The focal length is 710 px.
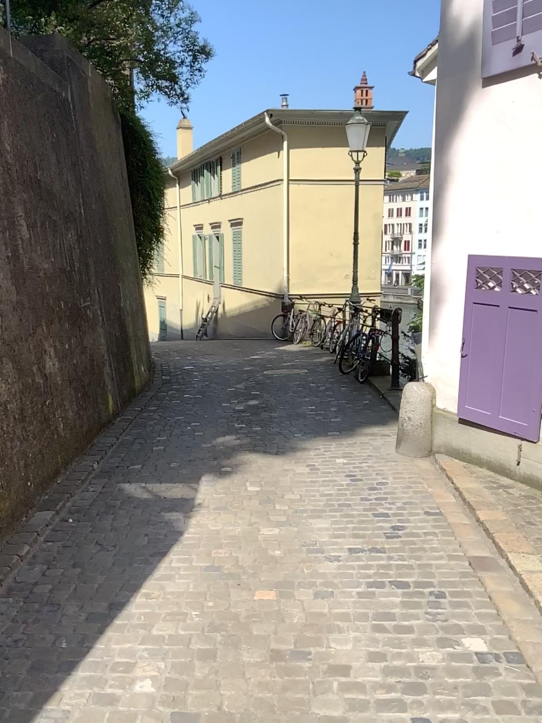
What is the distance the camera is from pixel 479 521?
3.99m

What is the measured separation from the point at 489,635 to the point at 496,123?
3324 mm

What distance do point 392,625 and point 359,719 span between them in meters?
0.65

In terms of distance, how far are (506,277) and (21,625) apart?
136 inches

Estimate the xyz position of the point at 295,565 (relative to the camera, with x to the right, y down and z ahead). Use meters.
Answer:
(0.12, 1.00, 3.47)

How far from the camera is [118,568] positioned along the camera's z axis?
11.3 feet

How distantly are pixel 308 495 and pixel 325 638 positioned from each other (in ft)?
6.20

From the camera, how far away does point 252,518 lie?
4.17m

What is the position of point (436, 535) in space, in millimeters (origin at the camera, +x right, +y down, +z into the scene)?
(896, 941, 3837)

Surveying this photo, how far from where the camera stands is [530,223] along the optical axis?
4399 millimetres

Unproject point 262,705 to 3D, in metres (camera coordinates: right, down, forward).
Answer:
(-0.03, 1.13, 2.31)

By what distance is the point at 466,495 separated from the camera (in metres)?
4.45

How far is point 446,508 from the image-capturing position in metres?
4.25

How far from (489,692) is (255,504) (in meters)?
2.20

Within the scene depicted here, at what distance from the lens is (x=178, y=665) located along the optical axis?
255cm

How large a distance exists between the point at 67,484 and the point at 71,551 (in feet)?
3.72

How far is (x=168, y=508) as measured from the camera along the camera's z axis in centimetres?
434

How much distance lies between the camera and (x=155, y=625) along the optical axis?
2.87 m
